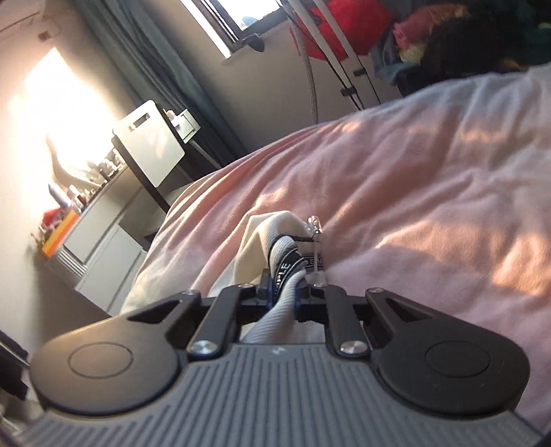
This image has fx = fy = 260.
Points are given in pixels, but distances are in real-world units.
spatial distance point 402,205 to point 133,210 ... 1304 millimeters.
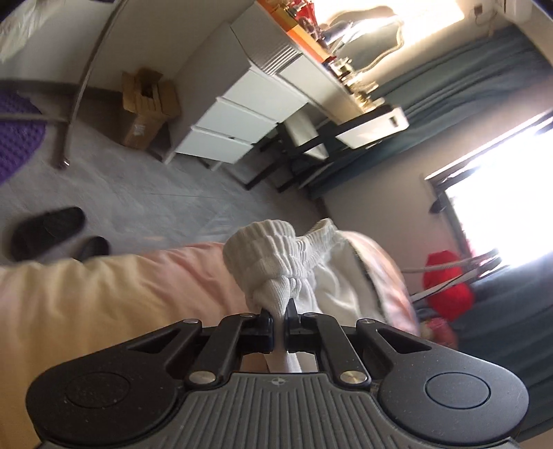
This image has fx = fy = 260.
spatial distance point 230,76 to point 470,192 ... 1822 millimeters.
